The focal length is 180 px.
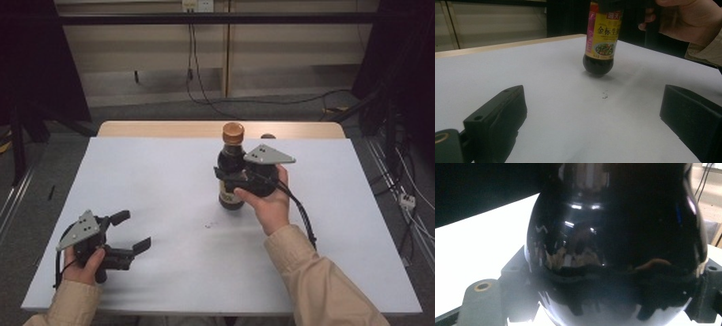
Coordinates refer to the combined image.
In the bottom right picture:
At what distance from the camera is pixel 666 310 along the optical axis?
65 mm

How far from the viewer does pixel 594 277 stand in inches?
2.20

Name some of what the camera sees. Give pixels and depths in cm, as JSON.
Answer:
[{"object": "glossy dark bottle", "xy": [615, 228], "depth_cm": 5.1}]

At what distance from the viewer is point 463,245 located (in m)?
0.35

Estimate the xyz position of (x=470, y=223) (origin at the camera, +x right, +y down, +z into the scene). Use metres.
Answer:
(-0.246, -0.048, 0.418)

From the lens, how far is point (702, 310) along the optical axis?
0.08m

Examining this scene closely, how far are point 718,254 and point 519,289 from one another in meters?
0.40

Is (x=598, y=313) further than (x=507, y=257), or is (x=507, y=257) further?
(x=507, y=257)

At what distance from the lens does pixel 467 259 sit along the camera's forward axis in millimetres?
318

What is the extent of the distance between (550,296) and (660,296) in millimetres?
38

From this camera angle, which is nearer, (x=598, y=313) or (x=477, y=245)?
(x=598, y=313)

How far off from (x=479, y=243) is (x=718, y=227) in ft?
4.76

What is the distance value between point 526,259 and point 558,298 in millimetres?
22

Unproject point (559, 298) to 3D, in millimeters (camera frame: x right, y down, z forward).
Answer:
(-6, 19, 64)

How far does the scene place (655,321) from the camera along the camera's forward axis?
67mm

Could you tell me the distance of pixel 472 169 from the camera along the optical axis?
42.2cm

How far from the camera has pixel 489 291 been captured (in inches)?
2.54

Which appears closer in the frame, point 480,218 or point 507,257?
point 507,257
